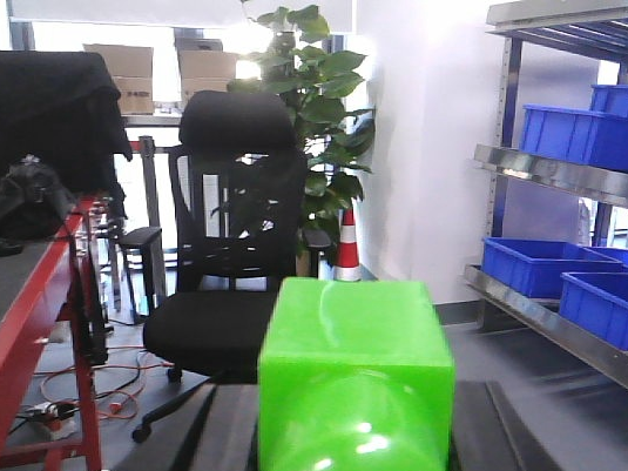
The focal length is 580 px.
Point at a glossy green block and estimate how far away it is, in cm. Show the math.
Pixel: (356, 341)
Edge pixels: (258, 420), (451, 420)
Span in the image = 451 − 258 = 193 px
Real span ≈ 2.9 cm
Distance from the camera = focal length × real span / span in the image = 580 × 2.9 / 193 = 8.7 cm
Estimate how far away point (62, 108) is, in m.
1.787
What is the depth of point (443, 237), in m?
2.759
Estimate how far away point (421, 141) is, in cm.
261.3
